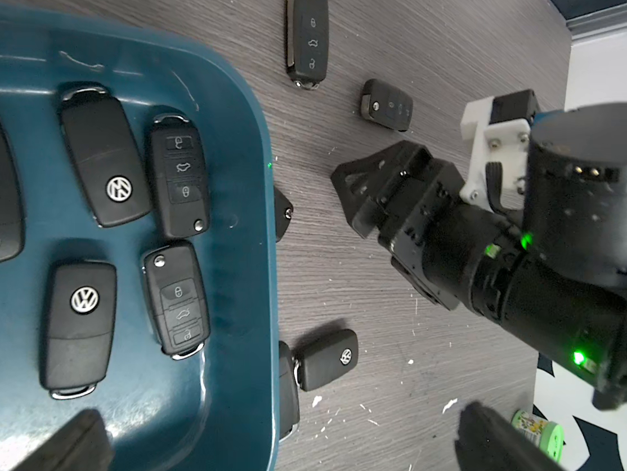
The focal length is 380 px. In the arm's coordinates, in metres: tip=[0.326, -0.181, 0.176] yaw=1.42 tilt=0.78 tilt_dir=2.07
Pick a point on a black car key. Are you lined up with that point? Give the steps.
Black car key: at (173, 273)
Going straight down, the gripper lands at: (119, 312)
Offset right in the picture ≈ 0.031 m
Offset up in the picture ≈ 0.017 m
Picture right, in the arm's axes = (cos(yaw), sin(yaw)) = (cos(1.42), sin(1.42)) = (0.150, 0.989)
Picture up, in the arm's axes = (-sin(yaw), cos(yaw)) = (-0.989, 0.150)
Move = offset right * picture right + offset up * picture up = 0.031 * (0.150, 0.989) + 0.017 * (-0.989, 0.150) = (-0.012, 0.033) m
Target = tip + move = (0.326, -0.181) + (-0.012, 0.033) = (0.314, -0.148) m
Length of the move = sqrt((-0.012)^2 + 0.033^2) = 0.035 m
Lined up (within 0.02 m)? 0.035 >= 0.02, so no
